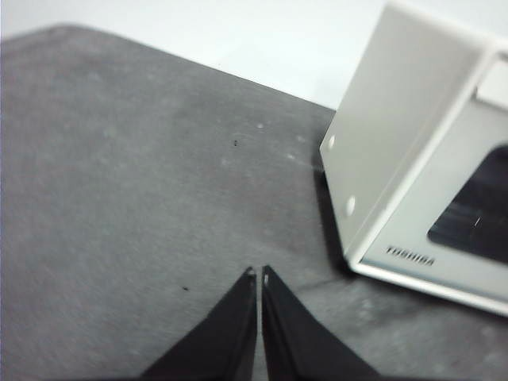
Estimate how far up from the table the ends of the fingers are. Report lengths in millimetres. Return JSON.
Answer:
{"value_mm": 114}
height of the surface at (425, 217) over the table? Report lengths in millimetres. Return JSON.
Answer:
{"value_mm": 90}
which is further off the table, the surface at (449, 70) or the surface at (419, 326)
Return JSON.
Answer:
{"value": "surface at (449, 70)"}
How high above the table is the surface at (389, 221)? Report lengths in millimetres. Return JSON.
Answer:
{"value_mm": 79}
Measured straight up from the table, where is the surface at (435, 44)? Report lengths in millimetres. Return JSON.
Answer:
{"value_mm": 191}
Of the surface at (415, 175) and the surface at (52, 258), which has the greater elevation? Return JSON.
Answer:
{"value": "surface at (415, 175)"}
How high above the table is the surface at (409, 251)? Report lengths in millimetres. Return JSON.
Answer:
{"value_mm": 58}
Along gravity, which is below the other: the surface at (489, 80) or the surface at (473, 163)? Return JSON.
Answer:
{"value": "surface at (473, 163)"}
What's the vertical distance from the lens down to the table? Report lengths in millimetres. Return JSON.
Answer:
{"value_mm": 205}
